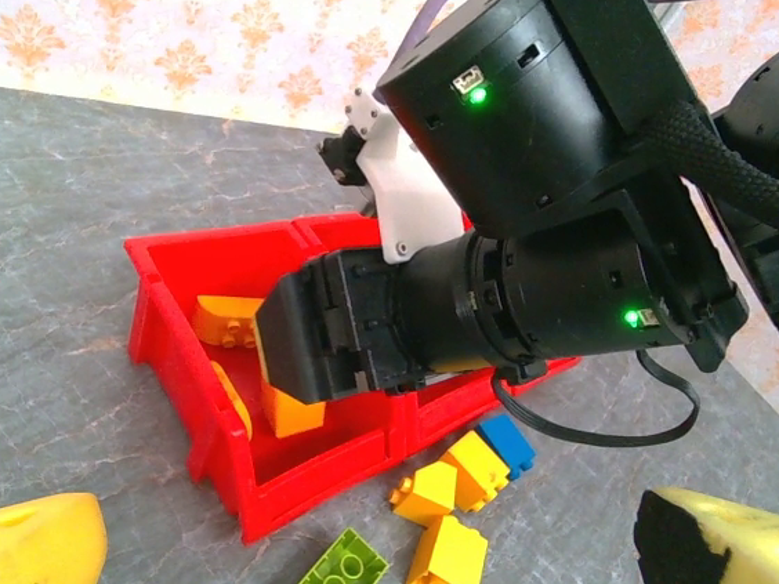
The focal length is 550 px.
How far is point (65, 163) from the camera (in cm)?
45.7
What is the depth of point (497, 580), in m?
0.351
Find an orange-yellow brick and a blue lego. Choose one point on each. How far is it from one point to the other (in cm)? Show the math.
Orange-yellow brick: at (484, 474), depth ≈ 36.4 cm
Blue lego: at (499, 432), depth ≈ 39.7 cm
Offset in the image plane ≈ 2.8 cm
Depth offset = 39.7 − 36.4 = 3.3 cm
Straight-line distance = √(offset in the image plane² + depth offset²) = √(2.8² + 3.3²) = 4.3 cm
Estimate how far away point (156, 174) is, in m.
0.494
